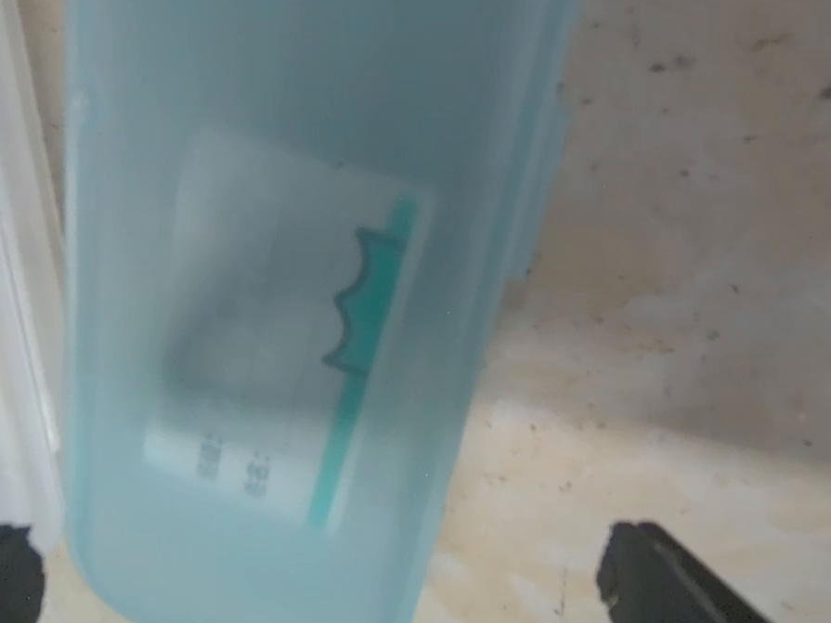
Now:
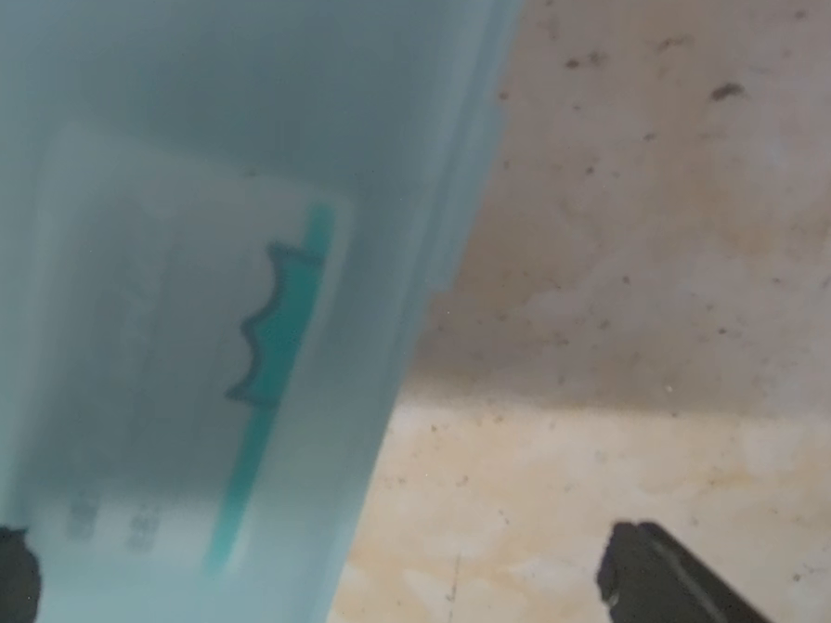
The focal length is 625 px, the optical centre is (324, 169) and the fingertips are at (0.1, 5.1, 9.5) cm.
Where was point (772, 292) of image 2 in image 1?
out of view
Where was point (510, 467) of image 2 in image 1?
[617, 479]
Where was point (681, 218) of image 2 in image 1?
[794, 225]
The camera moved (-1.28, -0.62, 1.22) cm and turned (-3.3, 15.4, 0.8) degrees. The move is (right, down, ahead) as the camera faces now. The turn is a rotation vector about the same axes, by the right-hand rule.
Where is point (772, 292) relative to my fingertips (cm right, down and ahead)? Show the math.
Match in image 1: out of view, so can't triangulate
Depth: about 10.7 cm
Right of the camera: about 7.7 cm
Down from the camera: about 1.9 cm
Offset = (right, down, depth) - fingertips = (7.7, 1.9, 10.7) - (0.1, 5.1, 9.5) = (7.6, -3.2, 1.2) cm
Between the fingers? no
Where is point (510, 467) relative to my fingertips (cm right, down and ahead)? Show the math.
Match in image 1: (617, 479)
Lens distortion: small
Without the rotation = (617, 479) rotated by (3.3, -15.4, -0.8) degrees = (430, 410)
Shift in x = 430 - 510 = -80 px
Pixels from centre = 430 - 324 = 106 px
Depth = (focal length * move right - pixels from centre * move ahead) / shift = (625 * (-1.28) - 106 * 1.22) / (-80) = (-800 - 129.32) / (-80) = -929.32 / (-80) = 11.6 cm
Right of the camera: about 3.5 cm
Down from the camera: about 5.2 cm
Offset = (right, down, depth) - fingertips = (3.5, 5.2, 11.6) - (0.1, 5.1, 9.5) = (3.4, 0.1, 2.1) cm
Between the fingers? no
